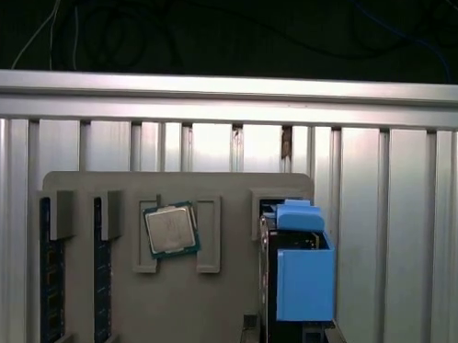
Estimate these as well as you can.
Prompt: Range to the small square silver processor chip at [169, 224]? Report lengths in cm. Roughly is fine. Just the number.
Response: 27

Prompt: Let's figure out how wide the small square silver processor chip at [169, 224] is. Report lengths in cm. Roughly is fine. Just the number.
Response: 3

